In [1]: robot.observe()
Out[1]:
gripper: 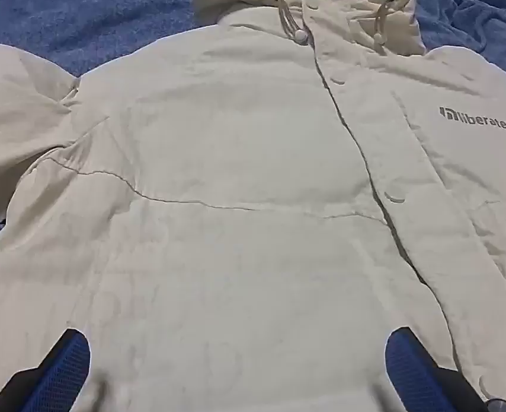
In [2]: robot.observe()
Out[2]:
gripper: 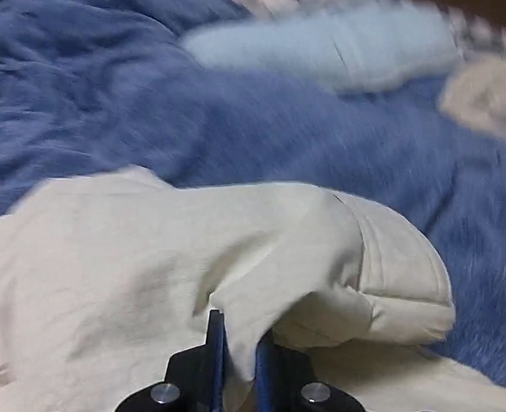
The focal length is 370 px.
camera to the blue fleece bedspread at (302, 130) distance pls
0.344 m.

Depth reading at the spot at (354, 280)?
0.130 m.

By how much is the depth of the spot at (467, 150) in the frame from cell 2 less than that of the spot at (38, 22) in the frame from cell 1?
0.132 m.

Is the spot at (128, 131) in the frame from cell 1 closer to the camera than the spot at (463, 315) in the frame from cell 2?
Nope.

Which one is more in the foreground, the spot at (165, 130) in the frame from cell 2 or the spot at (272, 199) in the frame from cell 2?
The spot at (272, 199) in the frame from cell 2.

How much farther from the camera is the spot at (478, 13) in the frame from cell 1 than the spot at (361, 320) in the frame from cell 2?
0.435 m.

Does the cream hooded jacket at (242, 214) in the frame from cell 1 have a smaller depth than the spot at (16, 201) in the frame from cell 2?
Yep.

